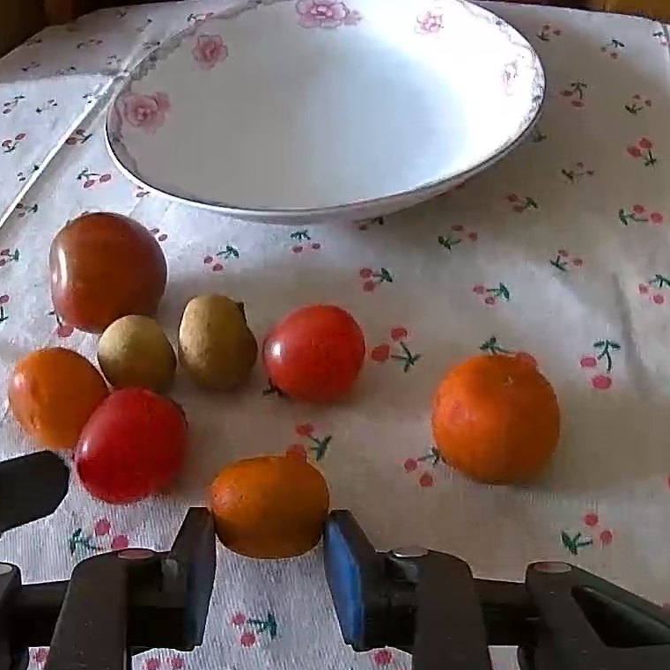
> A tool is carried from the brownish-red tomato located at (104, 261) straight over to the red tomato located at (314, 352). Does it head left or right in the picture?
right
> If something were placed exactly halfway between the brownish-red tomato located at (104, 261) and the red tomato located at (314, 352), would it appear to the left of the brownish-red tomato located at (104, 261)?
no
